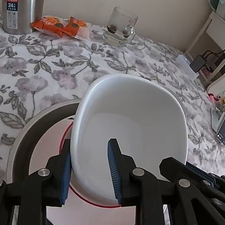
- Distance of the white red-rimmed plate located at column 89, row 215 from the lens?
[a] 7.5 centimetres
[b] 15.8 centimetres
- b
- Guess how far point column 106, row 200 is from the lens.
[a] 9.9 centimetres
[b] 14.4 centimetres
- a
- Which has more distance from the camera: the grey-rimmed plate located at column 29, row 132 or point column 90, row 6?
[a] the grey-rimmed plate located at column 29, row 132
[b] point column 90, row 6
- b
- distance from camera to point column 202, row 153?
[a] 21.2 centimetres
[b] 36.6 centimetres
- b
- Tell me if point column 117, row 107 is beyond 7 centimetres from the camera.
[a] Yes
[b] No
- a
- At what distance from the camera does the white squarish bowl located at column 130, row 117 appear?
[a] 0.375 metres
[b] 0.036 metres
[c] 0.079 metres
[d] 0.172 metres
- d
